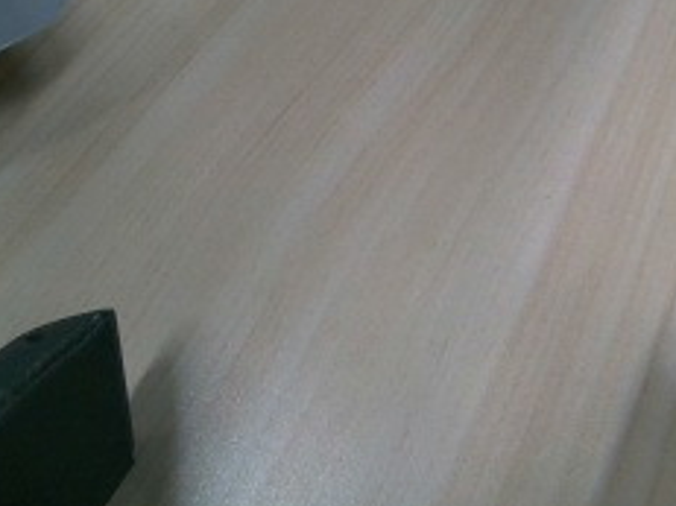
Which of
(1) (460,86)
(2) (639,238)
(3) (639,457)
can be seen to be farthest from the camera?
(1) (460,86)

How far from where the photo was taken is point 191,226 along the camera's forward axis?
0.392ft

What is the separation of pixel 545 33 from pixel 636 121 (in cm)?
3.0

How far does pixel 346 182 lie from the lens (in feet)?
0.406

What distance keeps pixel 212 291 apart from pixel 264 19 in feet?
0.225

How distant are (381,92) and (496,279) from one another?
0.049 metres

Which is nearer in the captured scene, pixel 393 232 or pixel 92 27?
pixel 393 232

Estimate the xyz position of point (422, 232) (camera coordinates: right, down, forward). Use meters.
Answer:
(0.016, -0.004, 0.117)

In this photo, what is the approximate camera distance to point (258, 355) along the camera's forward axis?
0.349 feet

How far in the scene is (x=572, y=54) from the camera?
5.48 inches

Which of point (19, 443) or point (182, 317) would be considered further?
point (182, 317)

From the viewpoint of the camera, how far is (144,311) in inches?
4.37

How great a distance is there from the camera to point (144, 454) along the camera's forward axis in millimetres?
98

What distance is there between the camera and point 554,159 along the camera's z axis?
12.5 centimetres

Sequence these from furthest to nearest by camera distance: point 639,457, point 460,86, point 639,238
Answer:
point 460,86 > point 639,238 > point 639,457

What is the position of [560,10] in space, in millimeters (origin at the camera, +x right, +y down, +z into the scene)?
(51, -55, 146)

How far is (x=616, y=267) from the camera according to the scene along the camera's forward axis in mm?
112

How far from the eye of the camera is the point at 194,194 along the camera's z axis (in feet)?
0.405

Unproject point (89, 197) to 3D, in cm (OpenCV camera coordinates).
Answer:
(-4.7, -1.0, 12.4)

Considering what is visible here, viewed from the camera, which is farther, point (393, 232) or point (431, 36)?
point (431, 36)

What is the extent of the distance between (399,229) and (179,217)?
0.041 meters

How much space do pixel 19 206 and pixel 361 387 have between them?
0.074 meters
